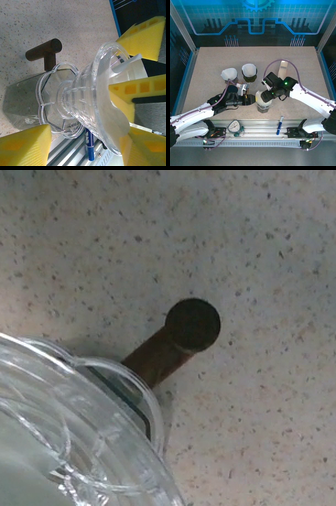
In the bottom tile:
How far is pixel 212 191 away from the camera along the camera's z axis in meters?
0.243

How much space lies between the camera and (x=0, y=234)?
0.242 meters

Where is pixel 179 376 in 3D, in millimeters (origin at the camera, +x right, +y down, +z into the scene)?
(6, 22, 243)

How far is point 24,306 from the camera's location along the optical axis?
0.243 m

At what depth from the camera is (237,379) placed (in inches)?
9.59

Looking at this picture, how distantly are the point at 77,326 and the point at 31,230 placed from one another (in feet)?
0.196

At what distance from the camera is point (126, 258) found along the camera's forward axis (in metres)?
0.243

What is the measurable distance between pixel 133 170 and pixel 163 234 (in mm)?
38

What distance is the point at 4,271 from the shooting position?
24.3 centimetres

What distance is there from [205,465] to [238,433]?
0.026 metres

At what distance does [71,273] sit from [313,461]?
0.566ft

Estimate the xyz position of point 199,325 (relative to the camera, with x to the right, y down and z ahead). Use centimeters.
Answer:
(1.1, -0.4, 15.0)

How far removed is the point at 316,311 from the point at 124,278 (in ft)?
0.349

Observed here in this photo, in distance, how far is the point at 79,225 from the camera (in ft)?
0.796

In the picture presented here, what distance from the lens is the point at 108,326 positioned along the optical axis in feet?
0.797

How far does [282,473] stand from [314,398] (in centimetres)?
4.6

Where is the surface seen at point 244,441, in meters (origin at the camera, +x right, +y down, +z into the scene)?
(0.043, 0.059, 0.244)

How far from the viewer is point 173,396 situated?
0.798ft
